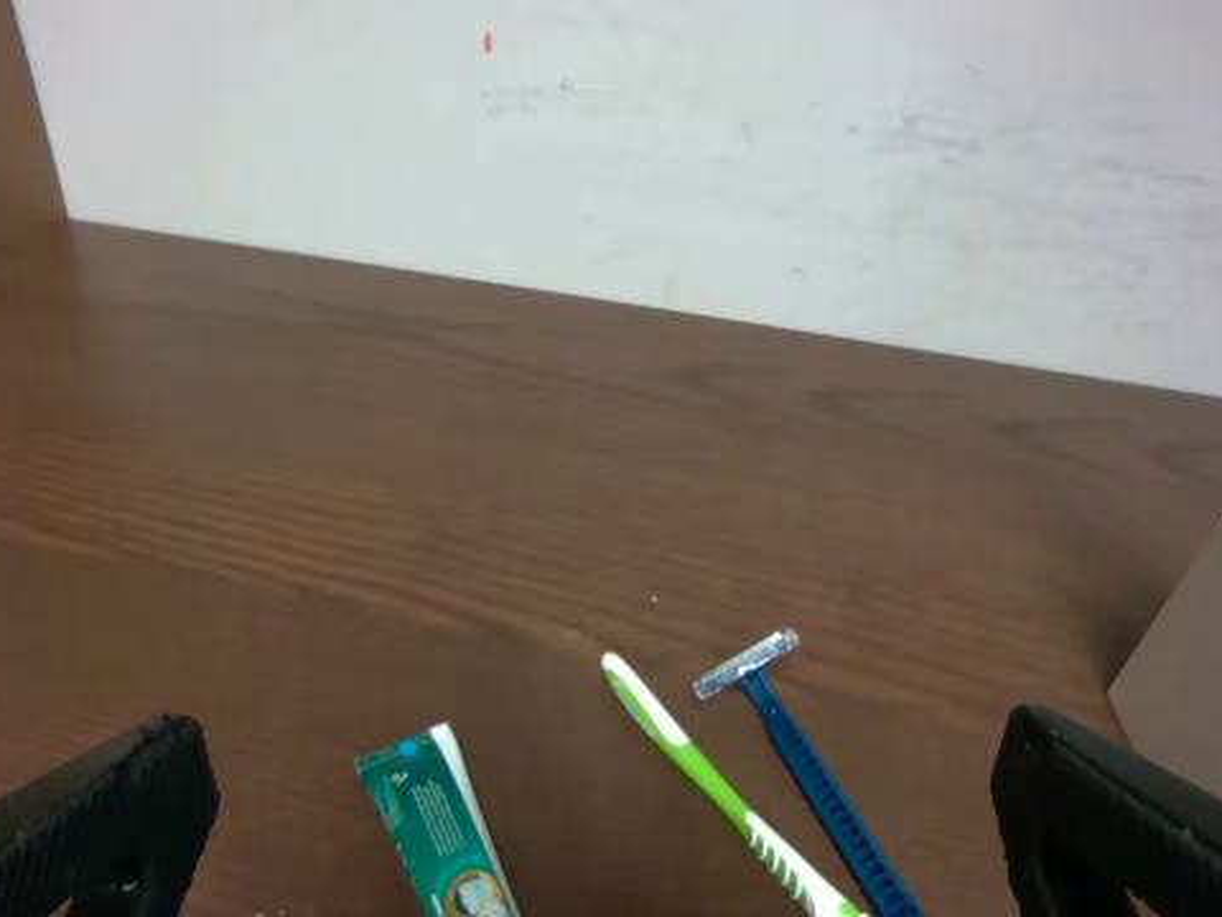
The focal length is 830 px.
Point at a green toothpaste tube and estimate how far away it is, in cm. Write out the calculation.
Pixel: (416, 778)
Edge pixels: (398, 852), (481, 819)
Size in pixels = sqrt((481 - 398)^2 + (852 - 819)^2) = 89 px
True size: about 2.6 cm
Distance from the camera = focal length * true size / size in pixels = 830 * 2.6 / 89 = 24.2 cm
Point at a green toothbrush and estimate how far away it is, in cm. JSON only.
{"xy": [795, 874], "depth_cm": 24.6}
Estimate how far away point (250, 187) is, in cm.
62.6
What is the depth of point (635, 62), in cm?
52.7
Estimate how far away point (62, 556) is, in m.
0.349
